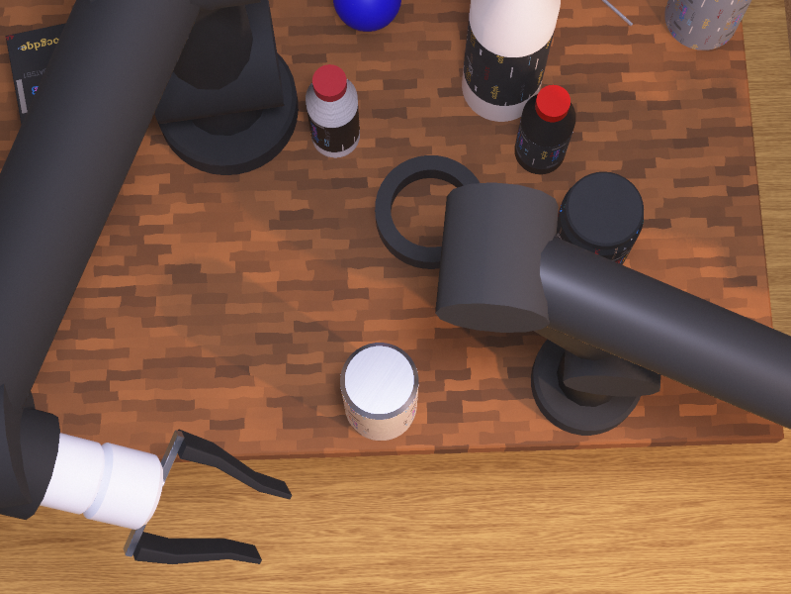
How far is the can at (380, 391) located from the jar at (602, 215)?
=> roughly 0.24 m
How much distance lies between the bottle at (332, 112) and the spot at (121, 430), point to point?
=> Around 0.35 m, point to point.
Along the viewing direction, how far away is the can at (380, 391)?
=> That's 1.20 m.
